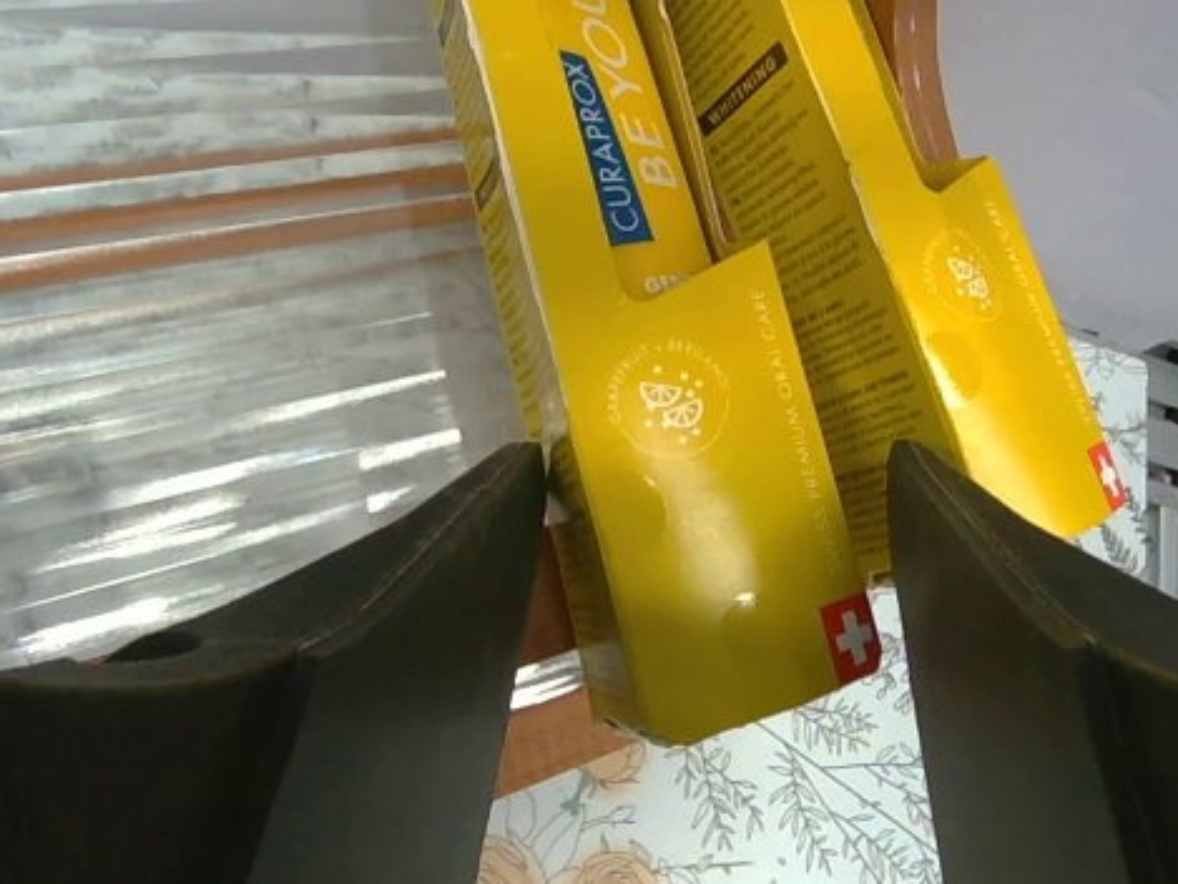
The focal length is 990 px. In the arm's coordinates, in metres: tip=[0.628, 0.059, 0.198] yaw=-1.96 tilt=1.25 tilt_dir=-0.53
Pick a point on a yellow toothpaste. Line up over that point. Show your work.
Yellow toothpaste: at (674, 453)
Where the gripper would land: (712, 464)
Gap right in the image ≈ -0.013 m
Gap up in the image ≈ -0.003 m
Image right, in the arm's axes = (cos(yaw), sin(yaw)) = (cos(-1.96), sin(-1.96)) = (-0.379, -0.925)
Image up, in the arm's axes = (-sin(yaw), cos(yaw)) = (0.925, -0.379)
Move = gap right × image right + gap up × image up = -0.013 × (-0.379, -0.925) + (-0.003) × (0.925, -0.379) = (0.002, 0.013) m
New position = tip + move = (0.628, 0.059) + (0.002, 0.013) = (0.630, 0.072) m
Distance to move = √(0.002² + 0.013²) = 0.013 m
Lined up before moving (within 0.02 m)? 0.013 < 0.02, so yes
